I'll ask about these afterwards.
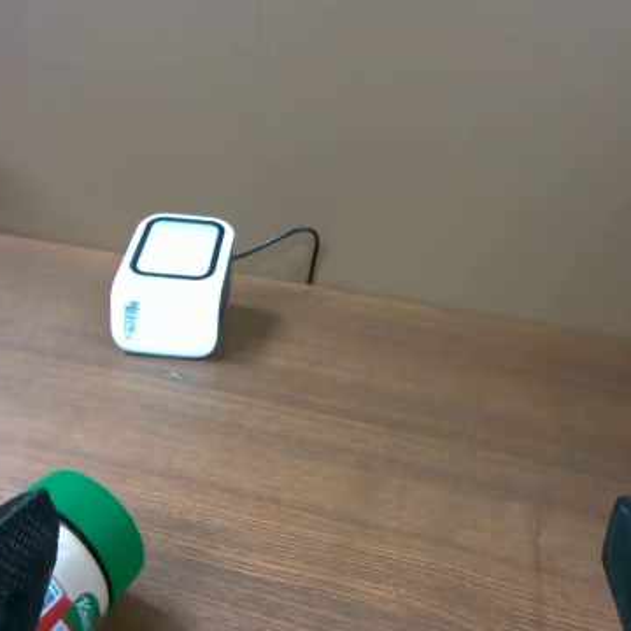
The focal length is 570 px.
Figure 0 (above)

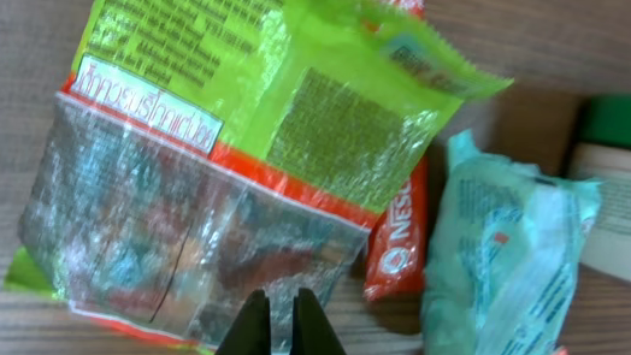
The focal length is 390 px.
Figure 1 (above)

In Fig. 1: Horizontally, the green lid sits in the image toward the right.
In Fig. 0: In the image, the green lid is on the left.
